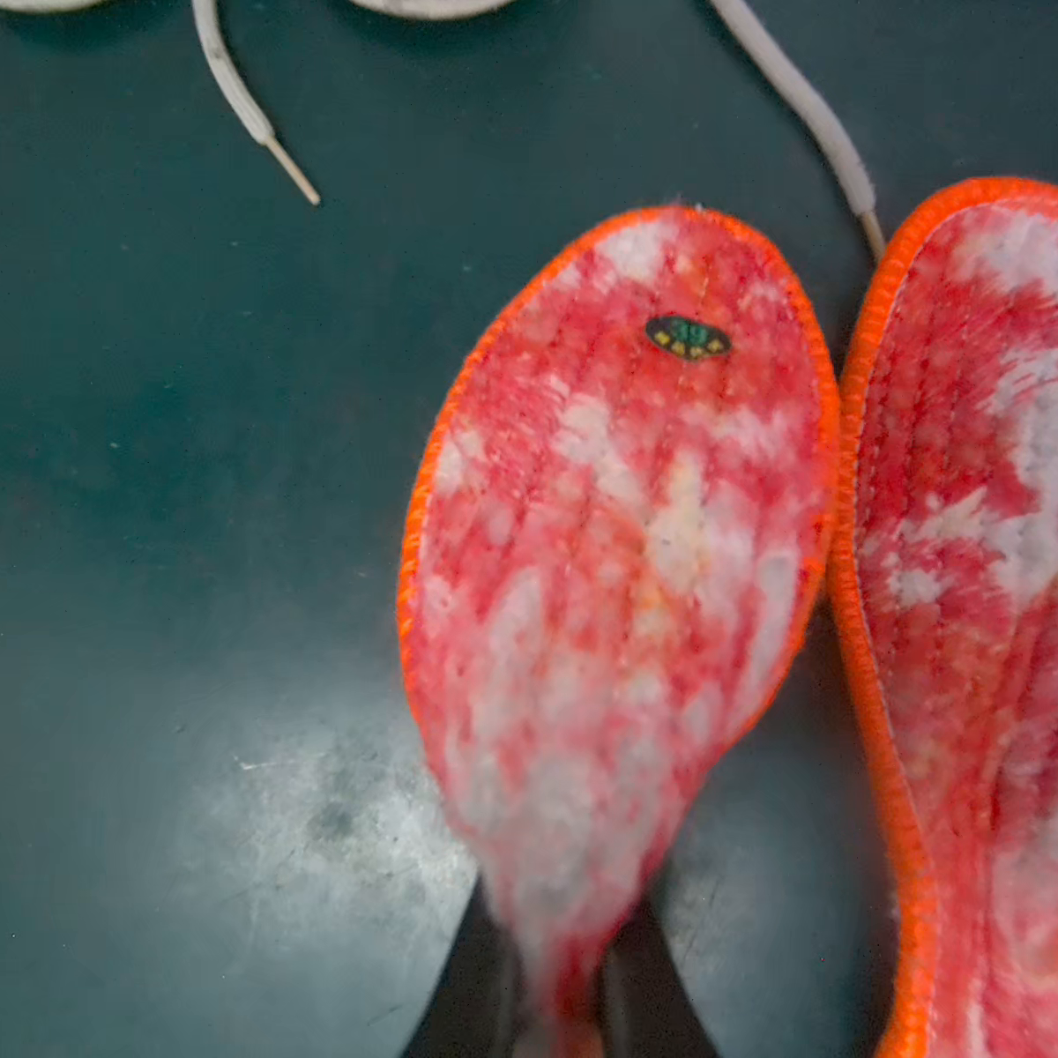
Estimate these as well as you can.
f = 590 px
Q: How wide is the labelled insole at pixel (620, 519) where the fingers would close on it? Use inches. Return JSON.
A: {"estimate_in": 2.3}
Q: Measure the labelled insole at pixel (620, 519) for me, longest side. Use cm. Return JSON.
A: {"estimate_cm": 10.5}
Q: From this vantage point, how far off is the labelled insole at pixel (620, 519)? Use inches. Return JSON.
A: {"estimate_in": 3.1}
